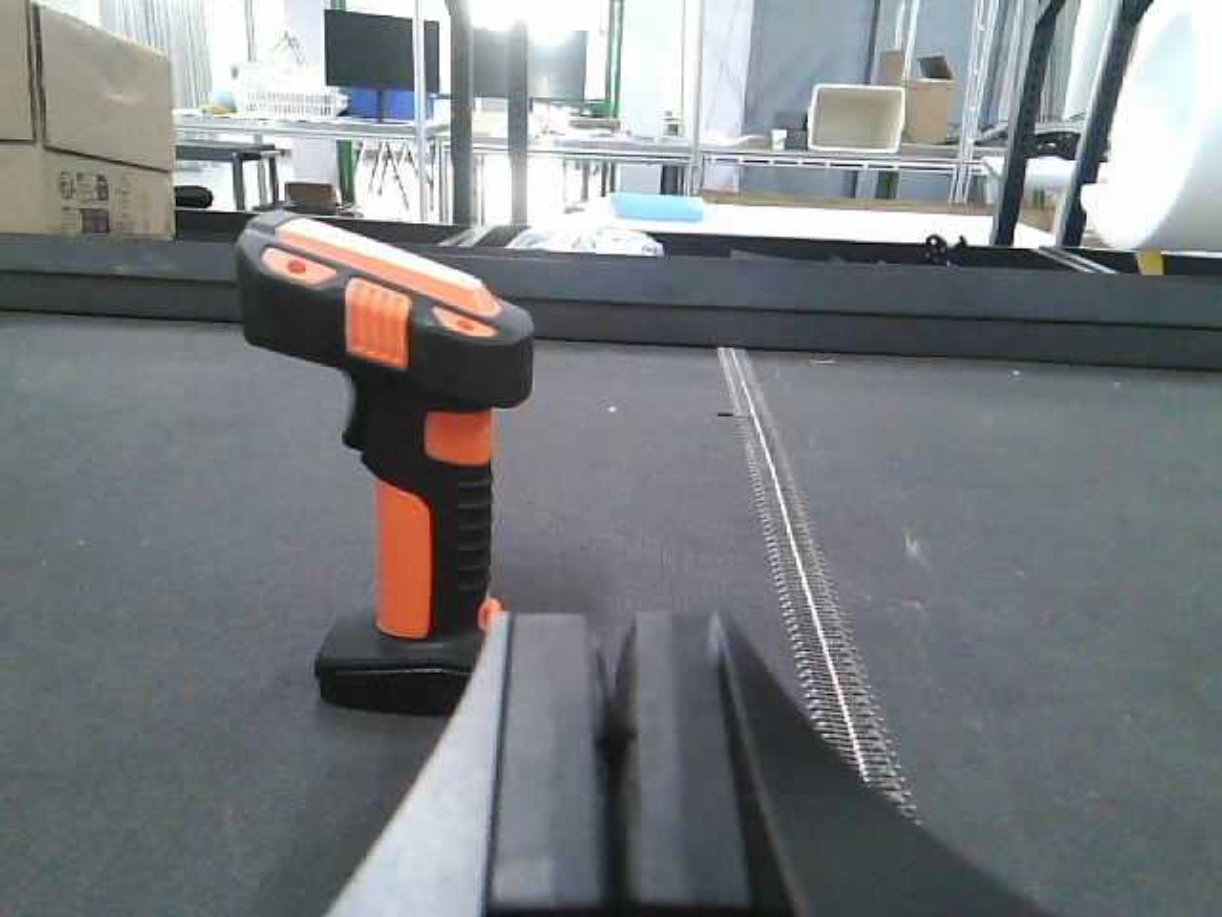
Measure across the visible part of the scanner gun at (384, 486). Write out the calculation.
True size: about 17.8 cm
Endpoints: (384, 245), (384, 709)
Apparent size = 709 - 245 = 464 px
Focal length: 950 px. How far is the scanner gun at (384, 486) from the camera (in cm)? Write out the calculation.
Distance from the camera = focal length * true size / apparent size = 950 * 17.8 / 464 = 36.4 cm
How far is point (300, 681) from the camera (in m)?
0.390
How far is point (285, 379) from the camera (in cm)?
77.9
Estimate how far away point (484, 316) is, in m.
0.328
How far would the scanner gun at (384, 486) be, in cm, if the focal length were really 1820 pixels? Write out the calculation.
Distance from the camera = focal length * true size / apparent size = 1820 * 17.8 / 464 = 69.8 cm
